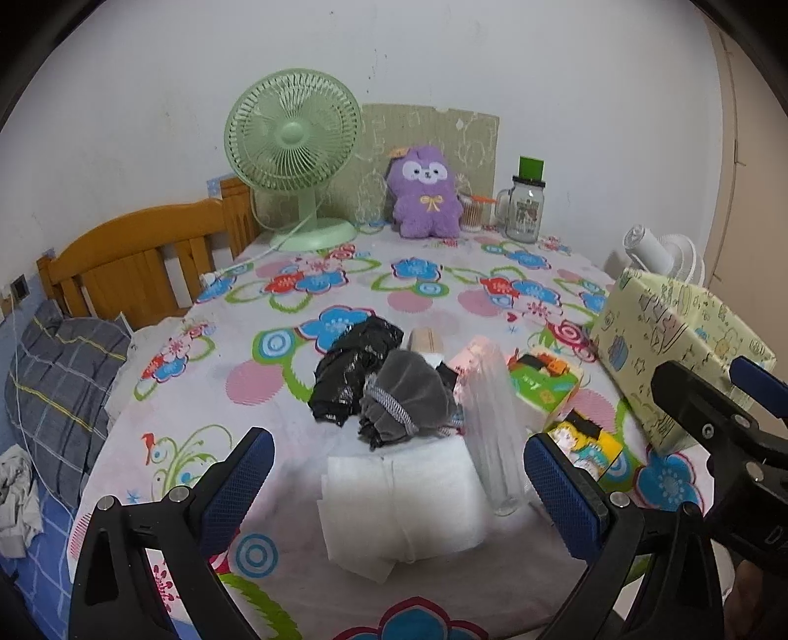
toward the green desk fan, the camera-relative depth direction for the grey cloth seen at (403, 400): farther
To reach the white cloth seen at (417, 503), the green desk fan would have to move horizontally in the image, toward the right.
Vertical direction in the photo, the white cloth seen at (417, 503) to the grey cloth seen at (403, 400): up.
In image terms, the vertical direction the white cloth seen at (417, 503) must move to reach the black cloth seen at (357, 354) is up.
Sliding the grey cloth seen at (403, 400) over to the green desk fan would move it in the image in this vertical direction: up.
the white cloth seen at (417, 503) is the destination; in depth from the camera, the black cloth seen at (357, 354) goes closer
